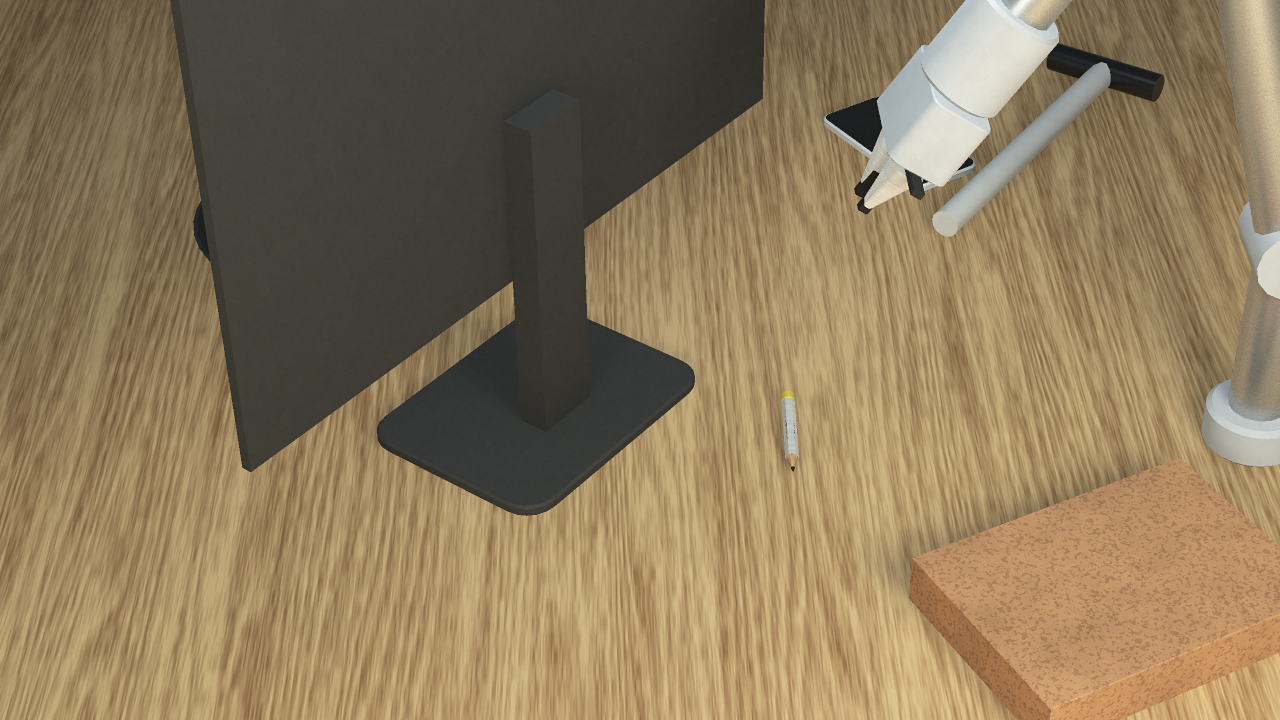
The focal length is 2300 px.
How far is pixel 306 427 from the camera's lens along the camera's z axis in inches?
61.87

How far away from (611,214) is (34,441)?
543 mm

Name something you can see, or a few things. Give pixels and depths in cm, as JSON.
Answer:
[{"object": "pencil", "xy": [790, 428], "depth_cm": 177.7}]

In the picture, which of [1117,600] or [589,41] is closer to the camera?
[1117,600]

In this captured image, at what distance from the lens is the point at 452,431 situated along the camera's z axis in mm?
1779

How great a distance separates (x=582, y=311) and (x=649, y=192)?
331mm

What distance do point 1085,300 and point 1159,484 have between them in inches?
11.33

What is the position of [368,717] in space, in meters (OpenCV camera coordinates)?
(-0.183, 0.241, 1.552)

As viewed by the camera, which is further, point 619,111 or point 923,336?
point 923,336

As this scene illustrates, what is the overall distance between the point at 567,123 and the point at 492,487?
0.926ft

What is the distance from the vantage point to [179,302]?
193.8 centimetres

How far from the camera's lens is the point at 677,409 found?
1.813m

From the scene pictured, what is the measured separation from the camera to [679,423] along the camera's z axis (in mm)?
1799

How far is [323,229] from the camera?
150.9 centimetres

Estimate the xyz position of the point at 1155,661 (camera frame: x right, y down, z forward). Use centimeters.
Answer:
(34.2, 20.0, 152.7)

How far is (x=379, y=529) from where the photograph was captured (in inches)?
67.10

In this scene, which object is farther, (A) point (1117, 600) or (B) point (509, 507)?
(B) point (509, 507)

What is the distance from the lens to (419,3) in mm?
1504
